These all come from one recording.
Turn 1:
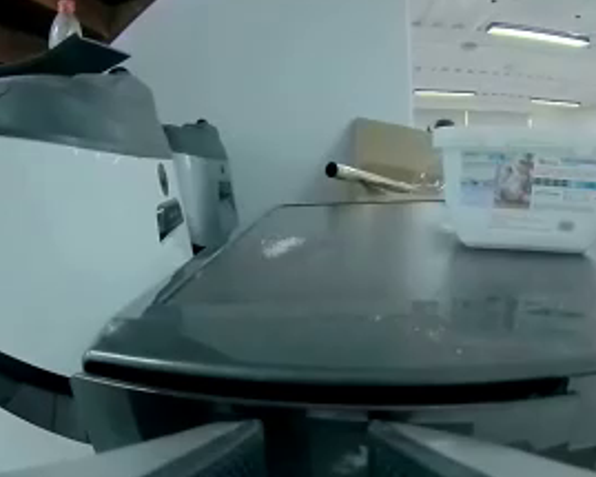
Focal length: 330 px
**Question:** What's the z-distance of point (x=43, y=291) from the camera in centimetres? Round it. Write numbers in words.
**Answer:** thirty-one centimetres

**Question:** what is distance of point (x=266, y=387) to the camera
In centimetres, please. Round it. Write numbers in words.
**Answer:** twelve centimetres

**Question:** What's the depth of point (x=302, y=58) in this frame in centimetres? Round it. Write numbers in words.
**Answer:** one hundred forty-three centimetres

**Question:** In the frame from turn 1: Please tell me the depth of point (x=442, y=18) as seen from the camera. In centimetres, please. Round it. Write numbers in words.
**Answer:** three hundred twenty-nine centimetres

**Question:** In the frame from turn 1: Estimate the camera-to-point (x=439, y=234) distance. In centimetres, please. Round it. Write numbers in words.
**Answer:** thirty-three centimetres

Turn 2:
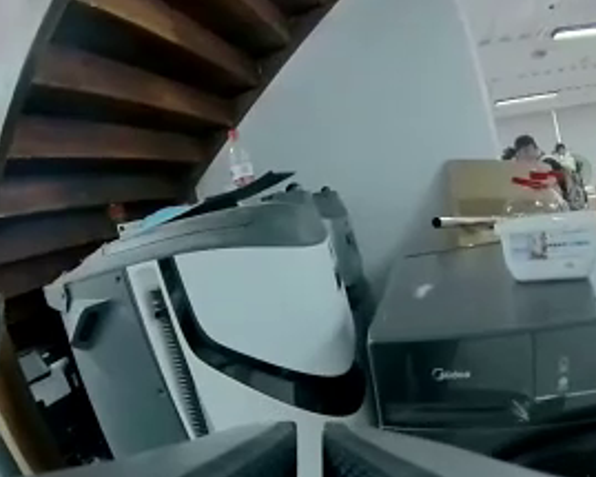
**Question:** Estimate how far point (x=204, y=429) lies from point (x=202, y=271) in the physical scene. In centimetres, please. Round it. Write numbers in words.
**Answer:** thirty-four centimetres

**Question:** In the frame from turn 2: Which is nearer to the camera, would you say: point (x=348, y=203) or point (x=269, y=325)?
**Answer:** point (x=269, y=325)

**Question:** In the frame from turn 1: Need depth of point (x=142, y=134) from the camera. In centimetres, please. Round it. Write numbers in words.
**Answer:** forty-seven centimetres

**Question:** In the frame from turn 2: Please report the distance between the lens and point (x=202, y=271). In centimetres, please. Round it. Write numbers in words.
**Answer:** sixty-two centimetres

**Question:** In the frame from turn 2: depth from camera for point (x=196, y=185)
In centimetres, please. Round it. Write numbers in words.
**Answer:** two hundred eleven centimetres

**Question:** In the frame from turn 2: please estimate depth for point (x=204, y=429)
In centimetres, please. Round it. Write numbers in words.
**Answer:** sixty-three centimetres

